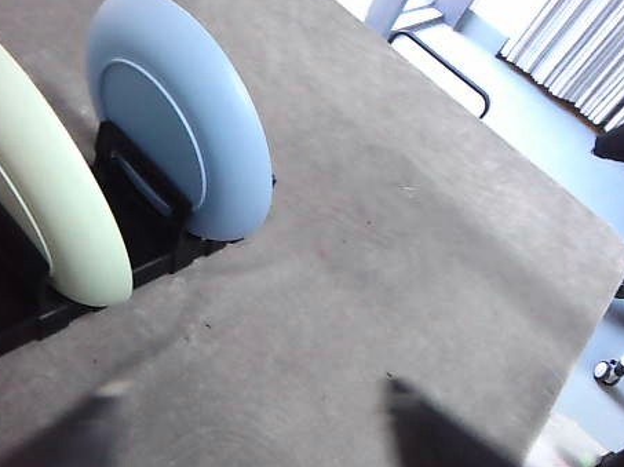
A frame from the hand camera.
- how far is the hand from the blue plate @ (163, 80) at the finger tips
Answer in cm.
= 31.2
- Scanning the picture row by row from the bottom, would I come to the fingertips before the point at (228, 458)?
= no
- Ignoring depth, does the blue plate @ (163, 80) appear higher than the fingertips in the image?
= yes
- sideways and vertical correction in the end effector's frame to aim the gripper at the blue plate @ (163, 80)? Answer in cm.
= 5.9 left, 3.3 up
